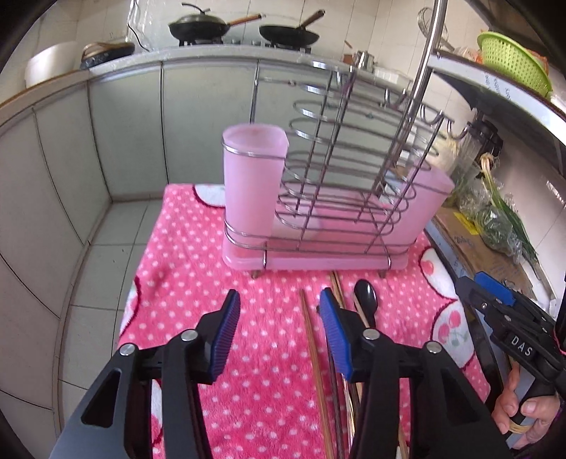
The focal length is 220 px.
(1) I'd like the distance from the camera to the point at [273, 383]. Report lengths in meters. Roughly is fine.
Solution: The z-distance from the camera to the point at [273, 383] is 0.18 meters.
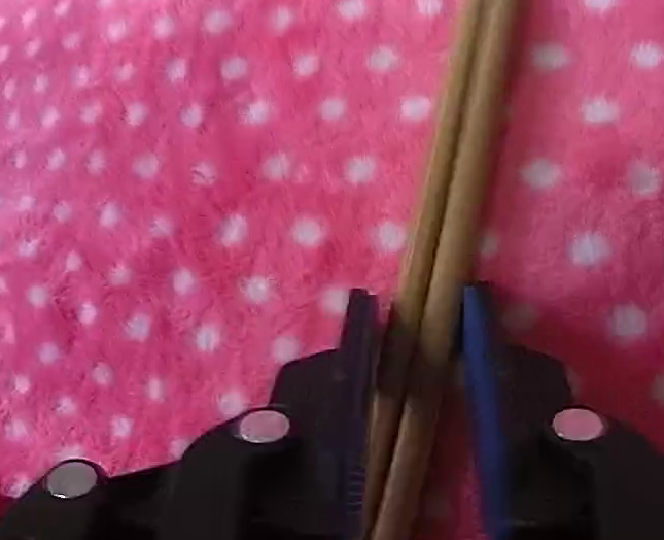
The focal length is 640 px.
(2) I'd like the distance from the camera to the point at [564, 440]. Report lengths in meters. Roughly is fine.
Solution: The z-distance from the camera to the point at [564, 440] is 0.08 meters.
